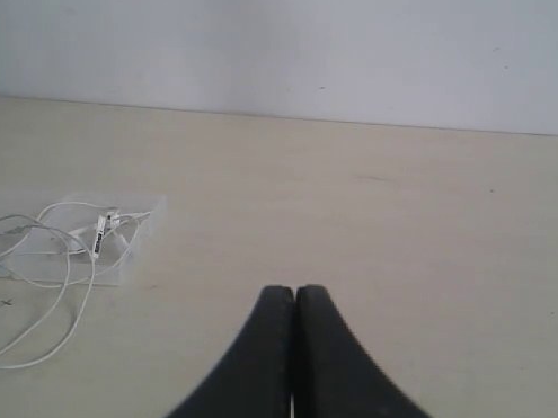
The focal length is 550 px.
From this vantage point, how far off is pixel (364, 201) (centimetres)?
53.5

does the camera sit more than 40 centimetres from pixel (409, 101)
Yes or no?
yes

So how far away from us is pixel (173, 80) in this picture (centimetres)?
72.7

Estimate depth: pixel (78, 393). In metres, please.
0.358

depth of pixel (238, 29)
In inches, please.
26.2

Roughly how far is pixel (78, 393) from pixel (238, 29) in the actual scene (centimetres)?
45.8

